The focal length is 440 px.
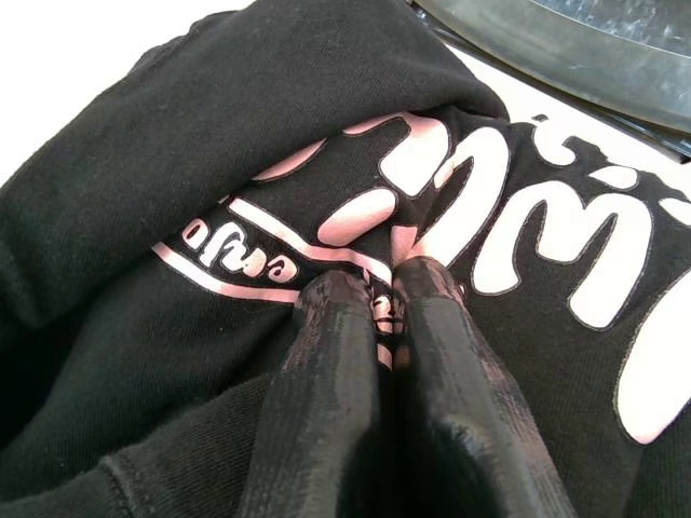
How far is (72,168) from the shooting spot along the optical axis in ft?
0.34

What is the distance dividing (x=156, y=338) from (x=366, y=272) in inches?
1.88

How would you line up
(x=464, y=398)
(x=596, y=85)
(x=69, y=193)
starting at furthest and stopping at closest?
(x=596, y=85)
(x=69, y=193)
(x=464, y=398)

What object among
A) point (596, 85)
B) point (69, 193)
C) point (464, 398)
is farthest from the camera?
point (596, 85)

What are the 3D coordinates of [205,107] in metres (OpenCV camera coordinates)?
(-0.032, -0.034, 0.101)

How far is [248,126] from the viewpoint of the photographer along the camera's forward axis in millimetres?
98

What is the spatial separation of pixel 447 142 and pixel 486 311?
0.140 feet

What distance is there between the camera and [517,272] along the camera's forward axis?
0.10m

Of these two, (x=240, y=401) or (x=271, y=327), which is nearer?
(x=240, y=401)

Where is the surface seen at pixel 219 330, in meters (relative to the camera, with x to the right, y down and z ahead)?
(-0.027, 0.017, 0.097)

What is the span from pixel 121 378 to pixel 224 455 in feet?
0.12

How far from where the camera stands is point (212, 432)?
0.07 metres

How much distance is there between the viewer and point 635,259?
0.10 meters

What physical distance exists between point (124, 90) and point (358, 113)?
0.06m

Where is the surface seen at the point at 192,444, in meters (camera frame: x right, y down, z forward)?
(-0.023, 0.029, 0.068)

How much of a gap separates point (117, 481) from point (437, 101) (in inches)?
4.02

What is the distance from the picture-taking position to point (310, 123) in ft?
0.33

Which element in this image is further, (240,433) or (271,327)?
(271,327)

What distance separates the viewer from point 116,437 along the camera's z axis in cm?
9.4

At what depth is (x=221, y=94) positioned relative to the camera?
0.10 m

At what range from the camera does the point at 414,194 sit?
10.1cm

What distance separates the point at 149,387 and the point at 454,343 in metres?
0.07
